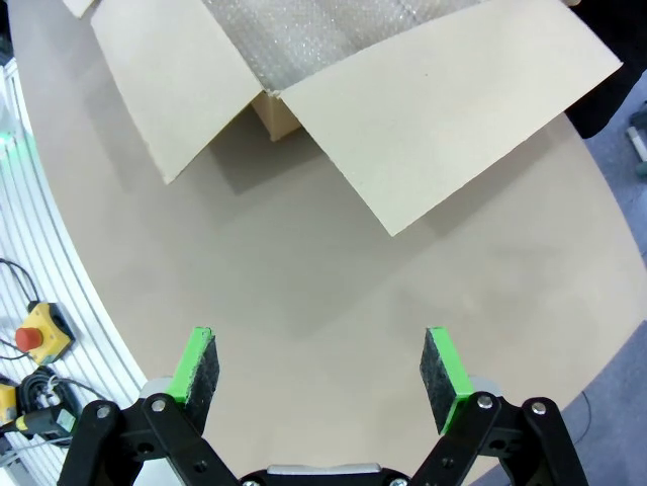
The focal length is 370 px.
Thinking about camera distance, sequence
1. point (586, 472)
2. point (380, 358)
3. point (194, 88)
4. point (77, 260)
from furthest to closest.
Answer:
point (586, 472) > point (77, 260) > point (380, 358) > point (194, 88)

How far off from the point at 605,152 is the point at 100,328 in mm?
1829

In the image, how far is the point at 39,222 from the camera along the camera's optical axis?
0.521 m

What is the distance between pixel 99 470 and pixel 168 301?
32.3 centimetres

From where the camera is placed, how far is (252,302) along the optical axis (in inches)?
14.54

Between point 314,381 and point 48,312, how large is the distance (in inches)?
18.43

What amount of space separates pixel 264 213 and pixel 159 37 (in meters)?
0.203

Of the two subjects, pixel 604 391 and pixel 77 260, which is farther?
pixel 604 391

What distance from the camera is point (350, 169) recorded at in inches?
9.43

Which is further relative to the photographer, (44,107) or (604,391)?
(604,391)

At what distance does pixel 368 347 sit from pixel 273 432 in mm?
141

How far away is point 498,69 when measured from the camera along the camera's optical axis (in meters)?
0.254

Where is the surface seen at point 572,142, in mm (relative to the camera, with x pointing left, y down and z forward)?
(-314, -136, 373)

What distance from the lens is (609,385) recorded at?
1188mm

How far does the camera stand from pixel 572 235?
368mm

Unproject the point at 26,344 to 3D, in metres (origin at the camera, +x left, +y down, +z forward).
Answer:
(0.456, 0.145, 0.413)

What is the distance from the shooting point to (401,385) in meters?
0.363

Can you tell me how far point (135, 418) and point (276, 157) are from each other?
321mm

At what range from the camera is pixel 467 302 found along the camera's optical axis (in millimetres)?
366

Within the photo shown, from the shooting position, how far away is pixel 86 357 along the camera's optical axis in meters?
0.515

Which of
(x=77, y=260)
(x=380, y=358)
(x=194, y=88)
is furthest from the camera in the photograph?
(x=77, y=260)

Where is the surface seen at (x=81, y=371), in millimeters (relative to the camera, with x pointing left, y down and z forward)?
(423, 211, 513)

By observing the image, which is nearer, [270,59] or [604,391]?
[270,59]
